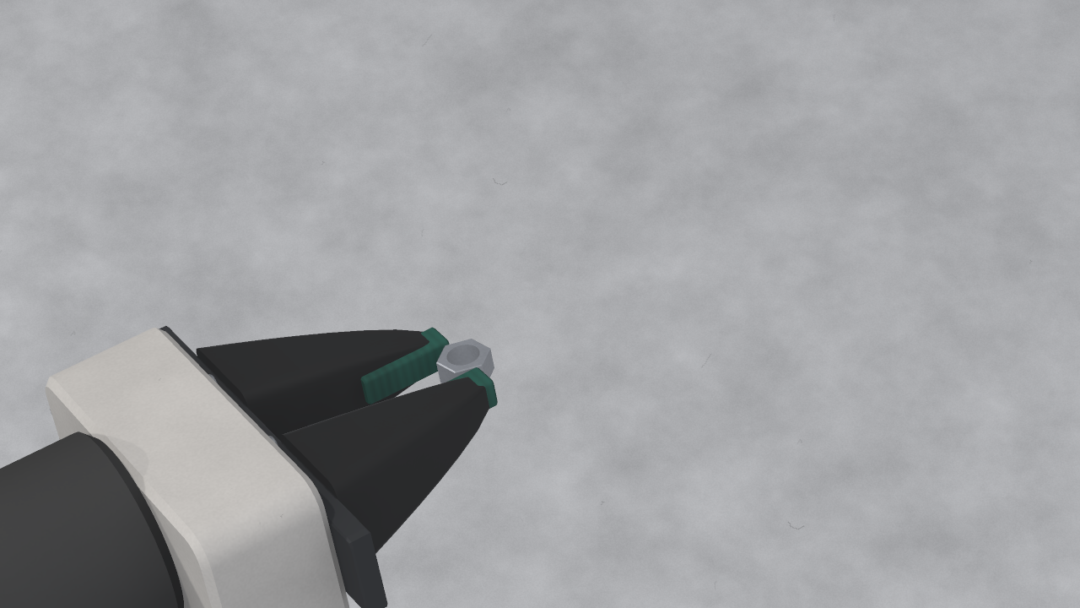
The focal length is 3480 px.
[request] how far away is the nut at pixel (464,360) from the camera in this shot
I need it in inches. Return JSON.
[reply] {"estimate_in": 36.2}
[request] Let me know the depth of the point at (384,416). I need it in inches. Return JSON.
[reply] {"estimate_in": 34.9}
[request] What's the depth of the point at (357,598) in this frame in inches? Return JSON.
[reply] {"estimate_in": 33.9}
